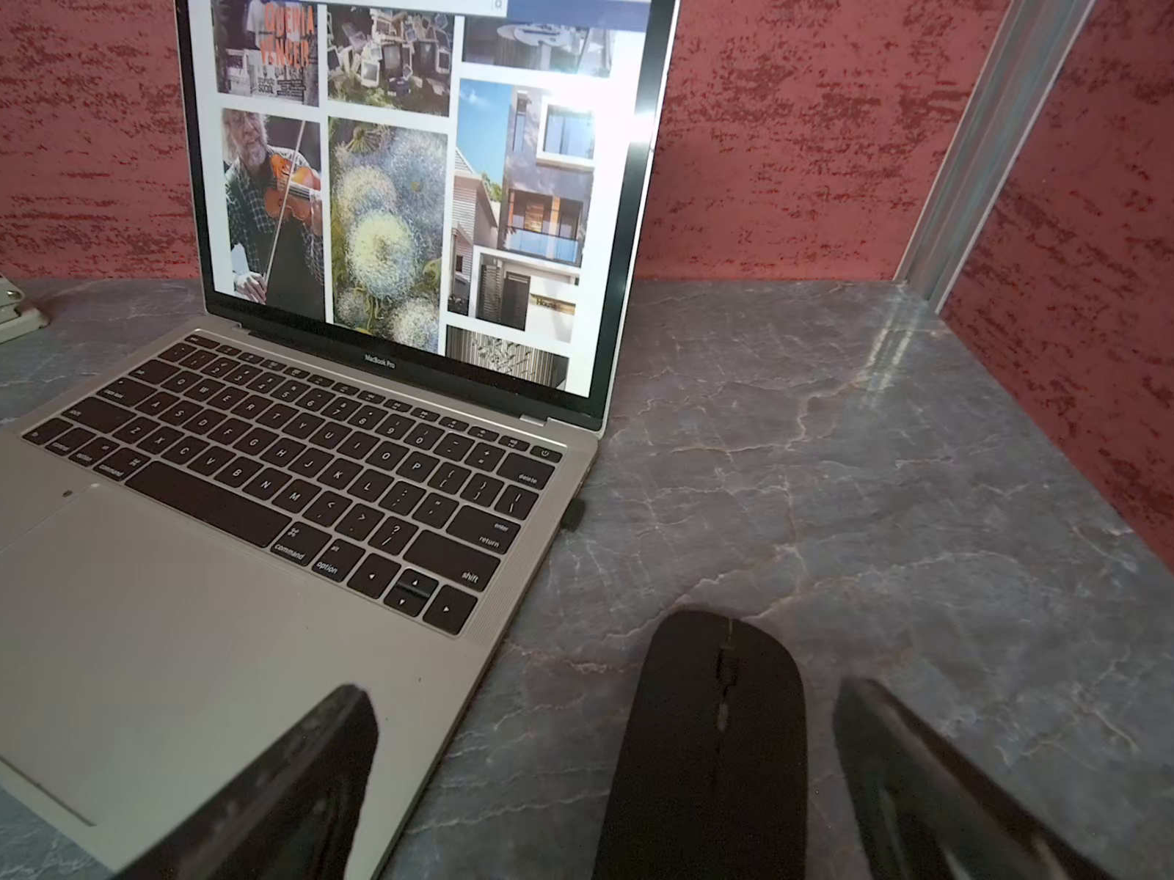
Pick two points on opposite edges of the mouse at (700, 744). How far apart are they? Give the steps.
True span ~ 6.1 cm
Opposite edges: (622, 744), (806, 746)
Span in pixels = sqrt((806 - 622)**2 + (746 - 744)**2) = 184 px
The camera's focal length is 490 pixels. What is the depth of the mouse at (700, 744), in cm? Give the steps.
Distance from the camera = focal length * true span / span in pixels = 490 * 6.1 / 184 = 16.2 cm
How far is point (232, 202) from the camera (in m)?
0.32
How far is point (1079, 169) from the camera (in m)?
0.32
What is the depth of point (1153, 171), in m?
0.28
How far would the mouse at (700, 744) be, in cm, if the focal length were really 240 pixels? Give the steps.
Distance from the camera = focal length * true span / span in pixels = 240 * 6.1 / 184 = 8.0 cm
